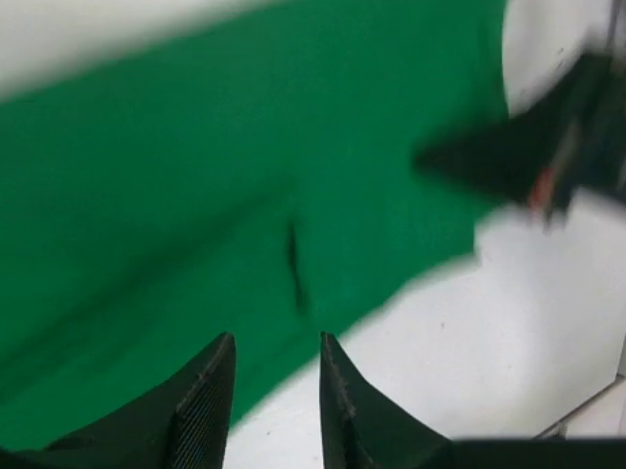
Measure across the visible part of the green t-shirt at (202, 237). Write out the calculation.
True size ~ 19.9 cm
Edge pixels: (137, 52), (259, 398)
Size in pixels = sqrt((259 - 137)**2 + (398 - 52)**2) = 367 px
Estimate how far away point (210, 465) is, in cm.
10.9
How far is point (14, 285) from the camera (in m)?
0.220
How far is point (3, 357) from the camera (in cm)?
22.6
